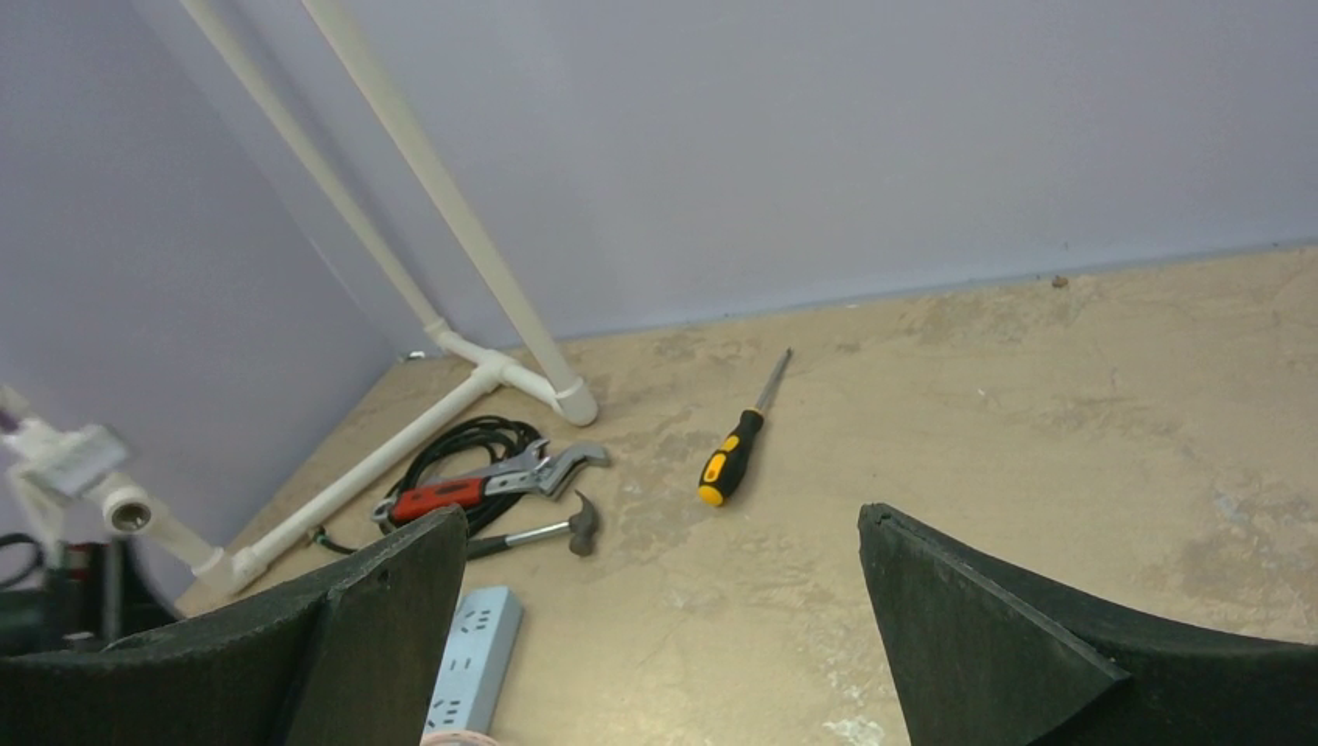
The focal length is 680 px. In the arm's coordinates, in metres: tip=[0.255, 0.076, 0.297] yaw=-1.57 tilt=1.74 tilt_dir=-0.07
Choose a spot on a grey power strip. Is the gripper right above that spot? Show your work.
Grey power strip: pixel (487, 620)
Going straight down, the gripper lands: below the image
Offset right in the image: about -0.253 m
Offset up in the image: about 0.200 m
Image right, in the arm's axes = (cos(yaw), sin(yaw)) = (cos(-1.57), sin(-1.57)) = (0.001, -1.000)
Image up, in the arm's axes = (-sin(yaw), cos(yaw)) = (1.000, 0.001)
Move = offset right * image right + offset up * image up = -0.253 * (0.001, -1.000) + 0.200 * (1.000, 0.001) = (0.200, 0.253) m
Target = tip + move = (0.255, 0.076) + (0.200, 0.253) = (0.455, 0.329) m
Length of the move = sqrt(0.200^2 + 0.253^2) = 0.323 m
Lined up (within 0.02 m)? 0.323 >= 0.02, so no
